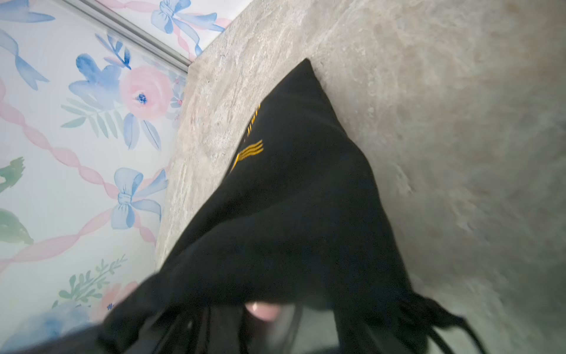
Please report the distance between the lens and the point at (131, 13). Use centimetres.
47.0 centimetres
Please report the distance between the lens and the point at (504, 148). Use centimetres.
11.3 centimetres
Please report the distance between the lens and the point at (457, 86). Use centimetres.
13.3 centimetres
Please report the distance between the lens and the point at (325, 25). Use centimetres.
22.3 centimetres
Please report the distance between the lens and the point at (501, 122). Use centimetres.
11.6 centimetres
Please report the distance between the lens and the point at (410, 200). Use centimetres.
13.9 centimetres
